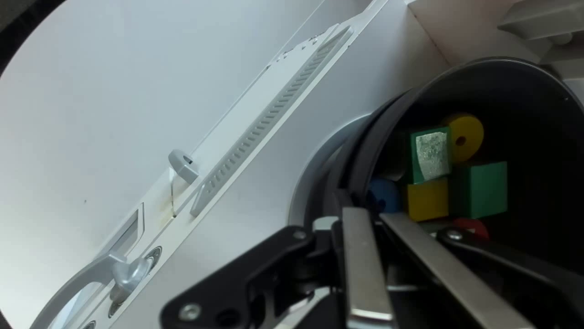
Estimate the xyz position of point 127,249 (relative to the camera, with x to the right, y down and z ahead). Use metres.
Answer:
(-0.185, 0.093, 0.374)

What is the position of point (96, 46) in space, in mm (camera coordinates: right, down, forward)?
(-326, -199, 555)

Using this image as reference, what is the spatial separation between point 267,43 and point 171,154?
346 mm

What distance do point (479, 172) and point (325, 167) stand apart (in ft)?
0.325

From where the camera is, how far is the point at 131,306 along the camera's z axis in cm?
21.2

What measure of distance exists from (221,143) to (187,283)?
0.186 m

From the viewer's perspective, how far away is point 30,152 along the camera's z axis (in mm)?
554

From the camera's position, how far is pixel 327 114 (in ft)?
0.788

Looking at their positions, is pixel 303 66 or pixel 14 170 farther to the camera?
pixel 14 170

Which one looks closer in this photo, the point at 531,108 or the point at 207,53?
the point at 531,108

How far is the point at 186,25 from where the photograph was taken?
22.85 inches

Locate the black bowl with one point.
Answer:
(538,123)

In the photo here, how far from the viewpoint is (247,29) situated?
61.1cm

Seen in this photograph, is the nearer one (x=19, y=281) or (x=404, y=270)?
(x=404, y=270)

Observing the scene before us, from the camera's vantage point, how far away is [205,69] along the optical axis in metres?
0.601

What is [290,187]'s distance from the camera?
0.238 m

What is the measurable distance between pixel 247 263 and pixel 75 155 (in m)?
0.594

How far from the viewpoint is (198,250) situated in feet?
0.728
